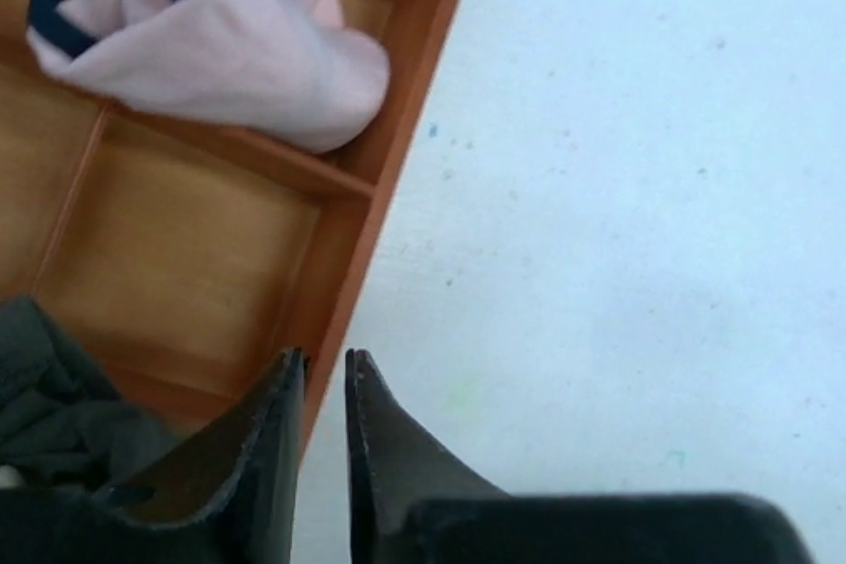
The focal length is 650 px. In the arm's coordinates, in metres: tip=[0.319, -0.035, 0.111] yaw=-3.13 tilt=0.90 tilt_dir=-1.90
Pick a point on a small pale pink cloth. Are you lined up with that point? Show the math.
Small pale pink cloth: at (179, 27)
Spot straight below the gripper: (228, 311)
Gap right in the image ≈ -0.030 m
Gap up in the image ≈ 0.075 m
Image right, in the arm's axes = (cos(yaw), sin(yaw)) = (cos(-3.13), sin(-3.13)) = (-1.000, -0.012)
Image up, in the arm's axes = (-sin(yaw), cos(yaw)) = (0.012, -1.000)
Move = gap right × image right + gap up × image up = -0.030 × (-1.000, -0.012) + 0.075 × (0.012, -1.000) = (0.031, -0.075) m
New position = tip + move = (0.319, -0.035) + (0.031, -0.075) = (0.350, -0.110) m
Distance to move = √(0.031² + (-0.075)²) = 0.081 m
Lined up (within 0.02 m)? 0.081 ≥ 0.02, so no
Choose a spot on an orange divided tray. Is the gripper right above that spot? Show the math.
Orange divided tray: at (194, 249)
Spot straight below the gripper: (228, 311)
Gap right in the image ≈ -0.013 m
Gap up in the image ≈ 0.023 m
Image right, in the arm's axes = (cos(yaw), sin(yaw)) = (cos(-3.13), sin(-3.13)) = (-1.000, -0.012)
Image up, in the arm's axes = (-sin(yaw), cos(yaw)) = (0.012, -1.000)
Move = gap right × image right + gap up × image up = -0.013 × (-1.000, -0.012) + 0.023 × (0.012, -1.000) = (0.013, -0.023) m
New position = tip + move = (0.319, -0.035) + (0.013, -0.023) = (0.332, -0.058) m
Distance to move = √(0.013² + (-0.023)²) = 0.026 m
Lined up (within 0.02 m)? 0.026 ≥ 0.02, so no
